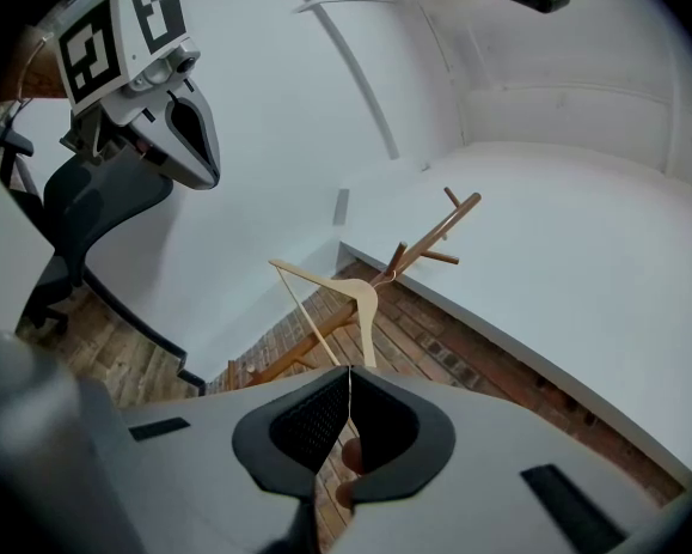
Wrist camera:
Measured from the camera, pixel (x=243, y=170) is 74 cm away.
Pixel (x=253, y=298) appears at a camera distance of 95 cm.
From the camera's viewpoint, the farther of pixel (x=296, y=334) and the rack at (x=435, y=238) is pixel (x=296, y=334).
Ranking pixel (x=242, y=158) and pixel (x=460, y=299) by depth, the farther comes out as pixel (x=242, y=158).
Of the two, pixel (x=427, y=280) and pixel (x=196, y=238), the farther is pixel (x=196, y=238).
